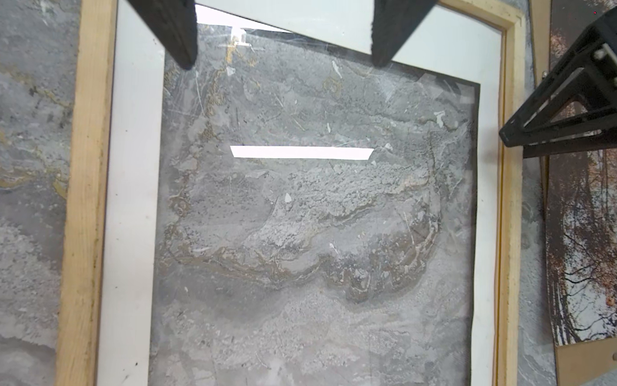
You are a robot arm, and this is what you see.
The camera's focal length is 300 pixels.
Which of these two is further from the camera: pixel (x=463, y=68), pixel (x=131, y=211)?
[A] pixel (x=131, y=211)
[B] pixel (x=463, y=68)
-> B
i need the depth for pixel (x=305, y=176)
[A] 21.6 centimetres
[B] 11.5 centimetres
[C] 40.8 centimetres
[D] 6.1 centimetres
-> A
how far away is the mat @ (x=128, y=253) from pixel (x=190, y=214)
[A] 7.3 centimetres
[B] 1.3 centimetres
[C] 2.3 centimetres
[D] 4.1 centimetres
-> D
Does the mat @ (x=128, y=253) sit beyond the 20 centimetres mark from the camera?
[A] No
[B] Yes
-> A
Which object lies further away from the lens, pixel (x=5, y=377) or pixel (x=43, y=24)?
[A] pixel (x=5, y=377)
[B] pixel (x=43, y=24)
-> B
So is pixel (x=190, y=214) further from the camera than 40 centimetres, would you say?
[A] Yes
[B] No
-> B
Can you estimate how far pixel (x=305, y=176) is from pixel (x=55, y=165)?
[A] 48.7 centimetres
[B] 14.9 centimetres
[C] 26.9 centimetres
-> B
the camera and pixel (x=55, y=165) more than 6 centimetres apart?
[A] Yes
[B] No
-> A
